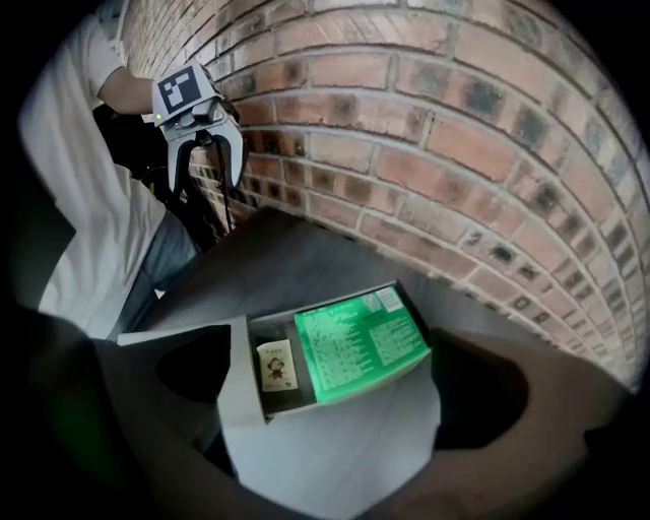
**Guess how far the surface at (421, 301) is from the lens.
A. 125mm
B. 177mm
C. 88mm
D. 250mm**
D. 250mm

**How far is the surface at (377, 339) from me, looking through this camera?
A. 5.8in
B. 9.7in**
A. 5.8in

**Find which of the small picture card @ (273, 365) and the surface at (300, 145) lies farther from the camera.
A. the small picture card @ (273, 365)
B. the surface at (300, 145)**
B. the surface at (300, 145)

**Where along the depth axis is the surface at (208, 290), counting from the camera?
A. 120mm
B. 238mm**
B. 238mm

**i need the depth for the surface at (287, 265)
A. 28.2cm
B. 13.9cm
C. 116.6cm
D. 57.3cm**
A. 28.2cm

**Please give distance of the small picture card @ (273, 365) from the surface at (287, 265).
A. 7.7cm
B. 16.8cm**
B. 16.8cm

